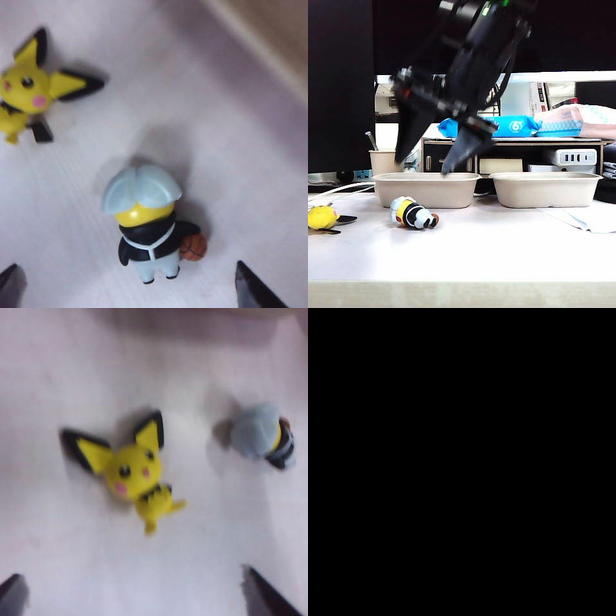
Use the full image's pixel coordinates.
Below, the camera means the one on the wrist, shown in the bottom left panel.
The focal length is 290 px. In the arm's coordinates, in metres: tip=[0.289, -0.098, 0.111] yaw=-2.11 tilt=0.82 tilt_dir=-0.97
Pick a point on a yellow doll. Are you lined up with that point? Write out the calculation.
Yellow doll: at (132, 468)
Where the gripper would land if lowered vertically: (83, 555)
Offset right in the image ~ 0.017 m
Offset up in the image ~ 0.048 m
Image right, in the arm's axes = (cos(yaw), sin(yaw)) = (cos(-2.11), sin(-2.11)) = (-0.513, -0.858)
Image up, in the arm's axes = (-sin(yaw), cos(yaw)) = (0.858, -0.513)
Move = offset right * image right + offset up * image up = 0.017 * (-0.513, -0.858) + 0.048 * (0.858, -0.513) = (0.032, -0.039) m
Target = tip + move = (0.289, -0.098) + (0.032, -0.039) = (0.321, -0.137) m
Distance to move = sqrt(0.032**2 + (-0.039)**2) = 0.050 m
Lined up (within 0.02 m)? 0.050 >= 0.02, so no
